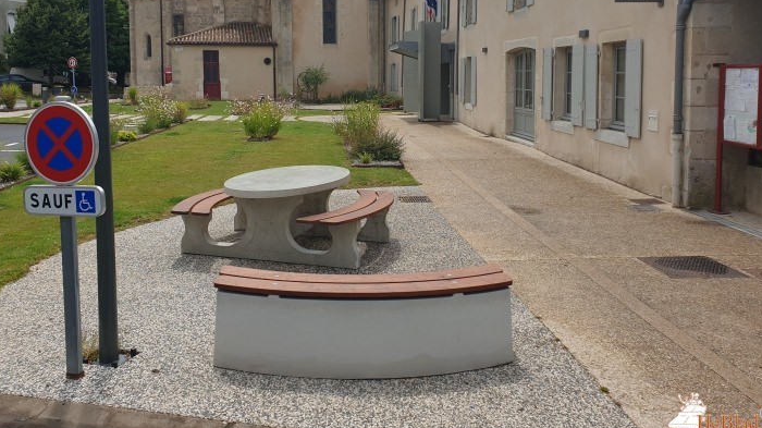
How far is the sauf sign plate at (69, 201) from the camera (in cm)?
323.8
